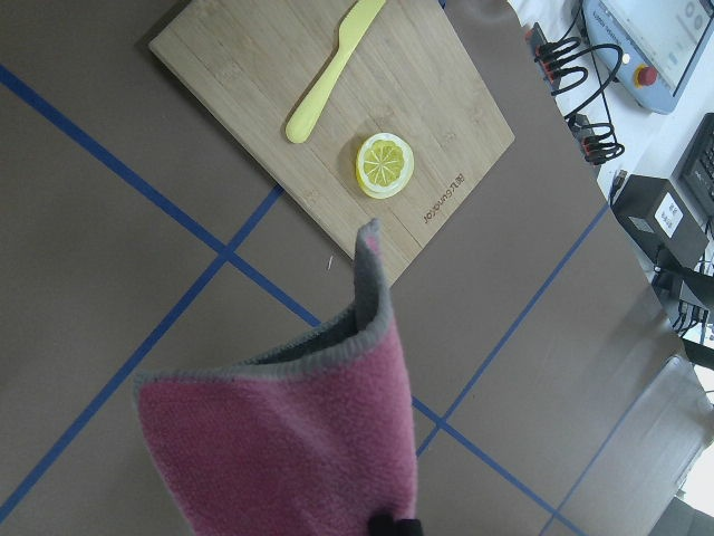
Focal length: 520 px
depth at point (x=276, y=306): 20.8 inches
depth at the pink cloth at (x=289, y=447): 6.5 inches
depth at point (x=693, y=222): 37.8 inches
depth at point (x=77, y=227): 16.5 inches
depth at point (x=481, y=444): 29.9 inches
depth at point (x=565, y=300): 30.3 inches
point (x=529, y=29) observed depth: 27.4 inches
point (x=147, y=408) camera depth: 6.9 inches
